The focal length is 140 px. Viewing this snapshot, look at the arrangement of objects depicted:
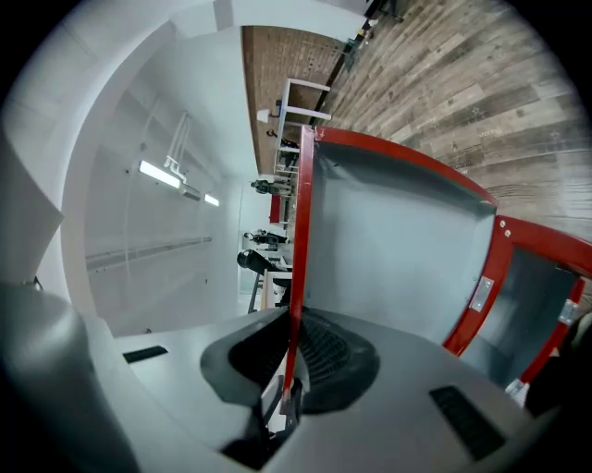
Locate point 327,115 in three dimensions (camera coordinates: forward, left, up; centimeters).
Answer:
(165.5, -48.6, 185.1)

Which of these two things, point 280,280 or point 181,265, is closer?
point 280,280

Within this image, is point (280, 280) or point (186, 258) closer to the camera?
point (280, 280)

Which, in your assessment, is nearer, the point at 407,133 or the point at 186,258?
the point at 407,133

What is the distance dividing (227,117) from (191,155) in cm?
157.8

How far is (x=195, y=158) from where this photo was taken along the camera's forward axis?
3207 millimetres

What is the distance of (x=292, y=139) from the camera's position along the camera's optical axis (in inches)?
125.61

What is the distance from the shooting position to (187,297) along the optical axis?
12.025 feet

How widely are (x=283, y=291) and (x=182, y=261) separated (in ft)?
12.65

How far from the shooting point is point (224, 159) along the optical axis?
13.539ft

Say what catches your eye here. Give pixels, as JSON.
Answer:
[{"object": "red box door", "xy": [298, 269]}]

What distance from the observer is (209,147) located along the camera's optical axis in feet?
10.81

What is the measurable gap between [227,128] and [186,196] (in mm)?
1935

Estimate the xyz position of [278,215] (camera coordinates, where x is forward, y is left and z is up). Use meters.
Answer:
(5.669, 0.677, 0.984)

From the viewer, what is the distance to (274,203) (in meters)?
5.69

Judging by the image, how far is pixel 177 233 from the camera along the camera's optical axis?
3319 mm

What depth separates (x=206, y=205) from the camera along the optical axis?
4.93m

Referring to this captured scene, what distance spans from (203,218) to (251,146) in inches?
127.35
